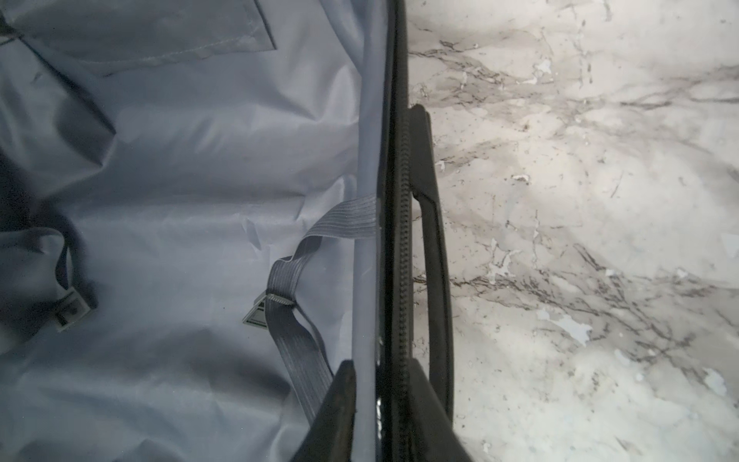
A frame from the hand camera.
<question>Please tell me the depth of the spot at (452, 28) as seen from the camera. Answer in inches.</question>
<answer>about 9.2 inches</answer>
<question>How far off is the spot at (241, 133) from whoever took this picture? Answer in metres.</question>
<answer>about 0.206 metres</answer>
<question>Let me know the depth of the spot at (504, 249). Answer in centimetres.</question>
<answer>about 19.0 centimetres</answer>
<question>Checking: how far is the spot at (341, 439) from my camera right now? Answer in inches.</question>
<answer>about 2.6 inches</answer>
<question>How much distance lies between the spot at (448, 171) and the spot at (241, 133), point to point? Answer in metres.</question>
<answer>about 0.169 metres</answer>
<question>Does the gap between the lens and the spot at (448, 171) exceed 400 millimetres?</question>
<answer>no</answer>
